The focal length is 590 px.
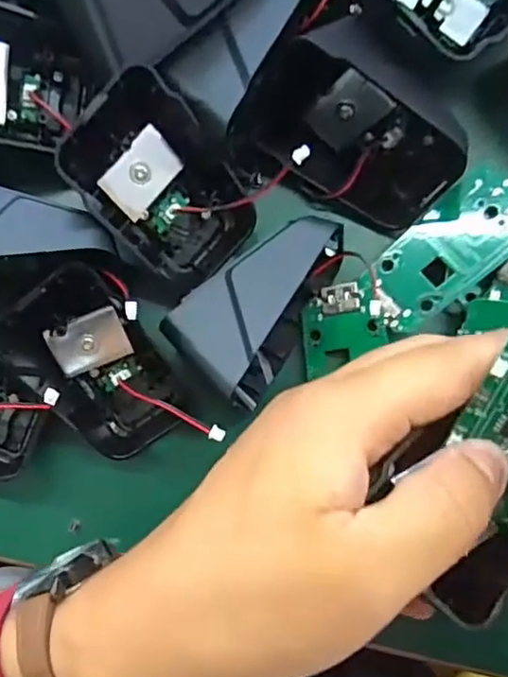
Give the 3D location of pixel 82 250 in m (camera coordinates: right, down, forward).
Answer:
(-0.058, -0.028, 0.196)

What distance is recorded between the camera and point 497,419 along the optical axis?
0.16 m

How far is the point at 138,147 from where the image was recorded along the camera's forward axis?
0.692ft

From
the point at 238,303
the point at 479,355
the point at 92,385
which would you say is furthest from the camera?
the point at 92,385

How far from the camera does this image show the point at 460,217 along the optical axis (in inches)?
8.94

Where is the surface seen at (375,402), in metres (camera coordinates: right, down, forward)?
(0.028, 0.016, 0.144)

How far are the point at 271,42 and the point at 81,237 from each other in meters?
0.08

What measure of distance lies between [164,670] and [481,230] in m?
0.18

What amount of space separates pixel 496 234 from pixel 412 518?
12.6 centimetres

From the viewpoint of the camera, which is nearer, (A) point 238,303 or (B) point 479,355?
(B) point 479,355

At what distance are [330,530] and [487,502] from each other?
4.5cm

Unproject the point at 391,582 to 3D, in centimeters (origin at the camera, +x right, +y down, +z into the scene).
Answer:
(3.0, 5.5, 12.8)

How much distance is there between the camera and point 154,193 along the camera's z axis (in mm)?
217

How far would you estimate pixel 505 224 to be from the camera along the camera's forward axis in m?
0.22

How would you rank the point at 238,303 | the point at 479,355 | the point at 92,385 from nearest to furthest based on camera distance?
the point at 479,355, the point at 238,303, the point at 92,385

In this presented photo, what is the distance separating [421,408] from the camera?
0.497 feet

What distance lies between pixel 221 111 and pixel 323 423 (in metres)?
0.11

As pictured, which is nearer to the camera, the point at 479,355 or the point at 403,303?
the point at 479,355

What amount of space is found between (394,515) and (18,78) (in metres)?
0.21

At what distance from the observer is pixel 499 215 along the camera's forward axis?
0.733ft

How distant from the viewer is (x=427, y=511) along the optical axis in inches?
5.29

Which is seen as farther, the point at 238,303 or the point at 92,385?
the point at 92,385

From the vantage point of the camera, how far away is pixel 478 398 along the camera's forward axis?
15.9 cm
